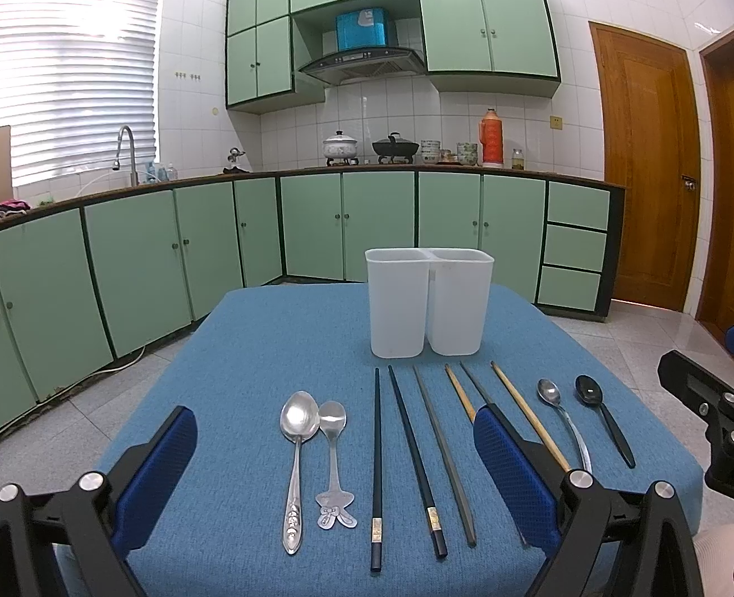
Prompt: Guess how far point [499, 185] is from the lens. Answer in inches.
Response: 66.0

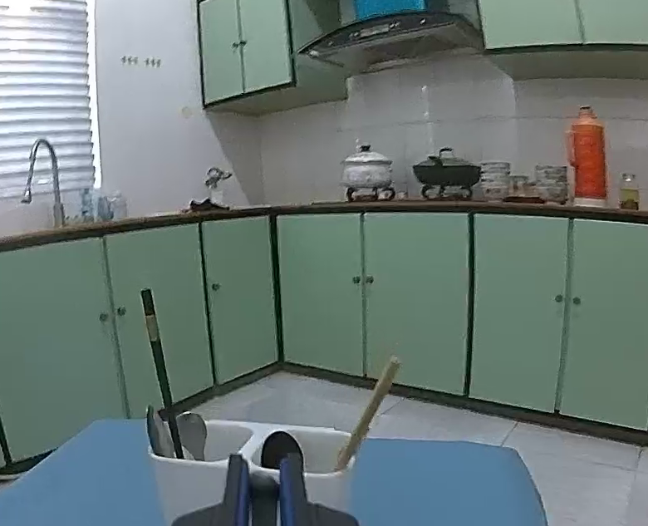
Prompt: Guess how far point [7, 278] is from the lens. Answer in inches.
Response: 53.3

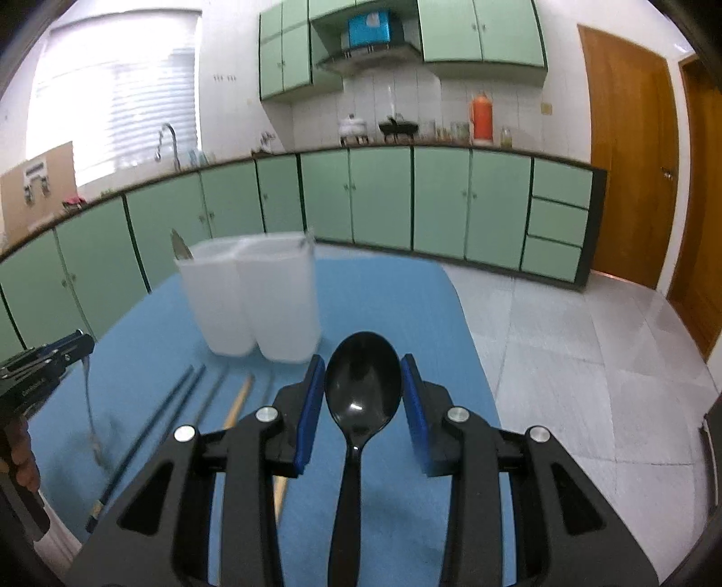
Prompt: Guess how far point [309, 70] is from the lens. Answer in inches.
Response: 63.7

